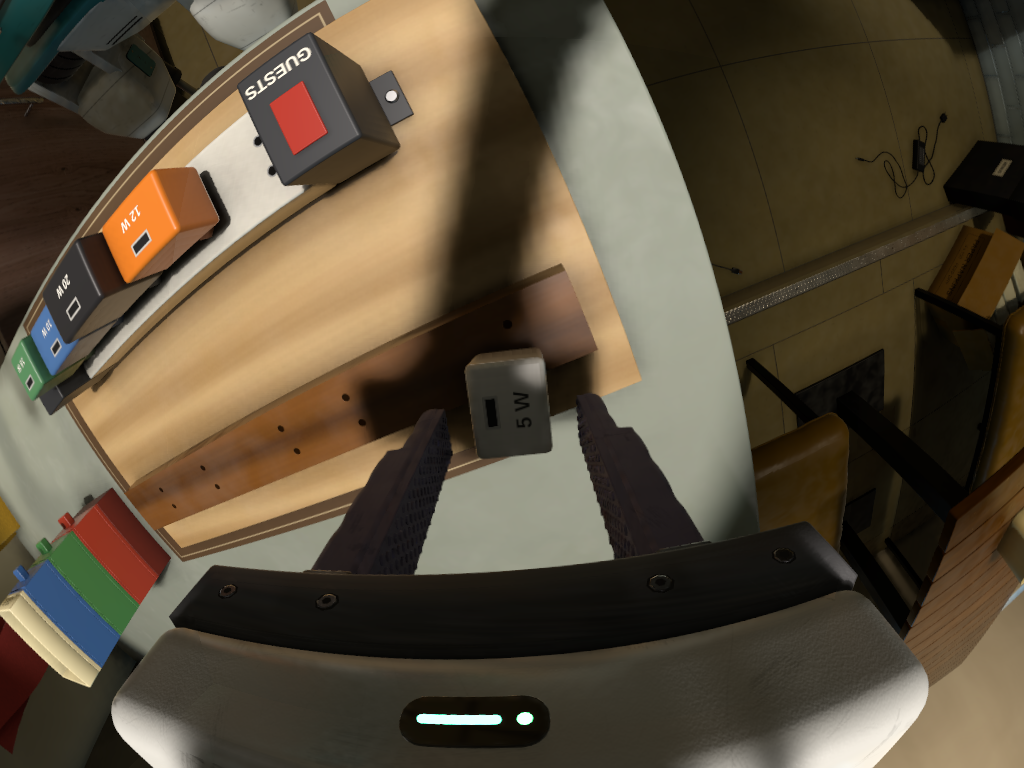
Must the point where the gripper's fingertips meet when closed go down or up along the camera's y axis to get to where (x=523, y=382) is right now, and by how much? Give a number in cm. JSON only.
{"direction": "up", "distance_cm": 2.0}

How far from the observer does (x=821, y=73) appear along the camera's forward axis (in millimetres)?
807

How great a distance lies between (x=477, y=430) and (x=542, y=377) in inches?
1.51

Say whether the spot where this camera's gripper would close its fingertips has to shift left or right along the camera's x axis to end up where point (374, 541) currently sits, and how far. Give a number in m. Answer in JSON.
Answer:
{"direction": "left", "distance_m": 0.036}

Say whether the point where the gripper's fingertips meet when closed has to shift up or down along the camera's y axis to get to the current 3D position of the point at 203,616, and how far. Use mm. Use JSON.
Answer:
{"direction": "down", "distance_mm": 25}

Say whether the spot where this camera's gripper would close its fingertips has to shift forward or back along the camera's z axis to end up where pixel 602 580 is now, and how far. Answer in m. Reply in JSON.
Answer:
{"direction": "back", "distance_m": 0.138}

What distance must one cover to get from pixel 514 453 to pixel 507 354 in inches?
1.95

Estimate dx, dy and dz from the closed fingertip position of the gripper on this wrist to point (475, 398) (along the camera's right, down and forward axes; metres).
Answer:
(-0.017, -0.013, -0.010)

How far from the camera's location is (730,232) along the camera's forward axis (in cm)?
103.3

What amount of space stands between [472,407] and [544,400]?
33 mm

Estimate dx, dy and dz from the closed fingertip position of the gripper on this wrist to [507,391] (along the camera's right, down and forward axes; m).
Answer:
(-0.002, -0.016, -0.011)

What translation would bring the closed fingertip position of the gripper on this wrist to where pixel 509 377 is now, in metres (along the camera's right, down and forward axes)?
(-0.002, -0.022, -0.012)

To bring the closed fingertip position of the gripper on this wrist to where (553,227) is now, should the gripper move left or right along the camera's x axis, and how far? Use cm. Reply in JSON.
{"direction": "right", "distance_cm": 2.2}

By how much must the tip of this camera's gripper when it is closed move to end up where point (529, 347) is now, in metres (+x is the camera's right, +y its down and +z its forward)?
(0.009, -0.039, 0.032)

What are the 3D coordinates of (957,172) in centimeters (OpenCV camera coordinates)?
(156.4, -74.2, 84.7)

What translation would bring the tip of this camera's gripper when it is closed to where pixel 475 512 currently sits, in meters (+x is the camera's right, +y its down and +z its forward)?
(-0.029, 0.081, 0.127)

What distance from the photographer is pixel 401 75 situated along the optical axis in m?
0.193

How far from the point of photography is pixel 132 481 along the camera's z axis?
32.1cm

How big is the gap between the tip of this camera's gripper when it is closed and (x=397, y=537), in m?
0.101

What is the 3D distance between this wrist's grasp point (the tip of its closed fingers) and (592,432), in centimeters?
5.7
